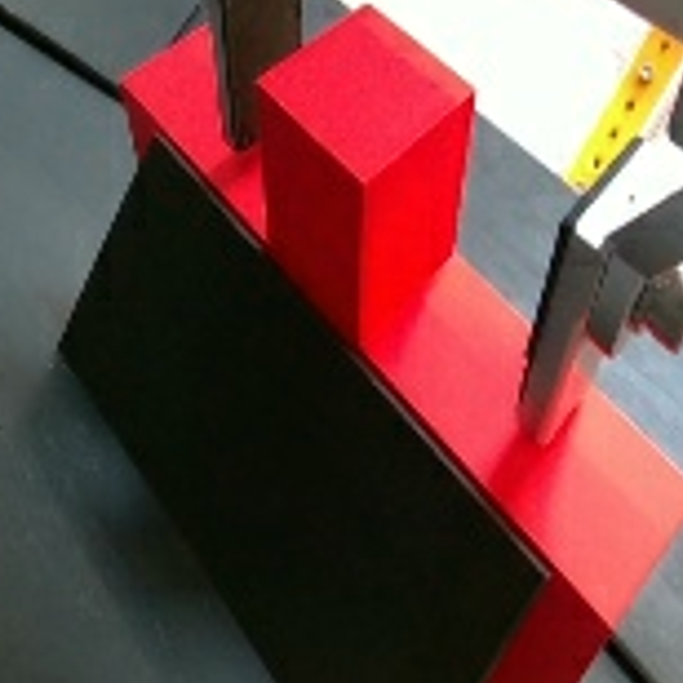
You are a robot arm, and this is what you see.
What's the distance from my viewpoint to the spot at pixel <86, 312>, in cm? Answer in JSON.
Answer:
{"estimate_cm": 17.5}
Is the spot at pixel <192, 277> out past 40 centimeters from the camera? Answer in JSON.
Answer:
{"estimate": false}
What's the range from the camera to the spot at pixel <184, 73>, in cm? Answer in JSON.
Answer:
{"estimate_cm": 18.7}
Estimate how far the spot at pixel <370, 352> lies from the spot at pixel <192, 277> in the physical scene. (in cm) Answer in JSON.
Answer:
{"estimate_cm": 4.6}
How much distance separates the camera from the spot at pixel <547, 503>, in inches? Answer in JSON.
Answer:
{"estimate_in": 5.0}
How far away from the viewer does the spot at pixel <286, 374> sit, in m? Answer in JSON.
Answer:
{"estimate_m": 0.146}
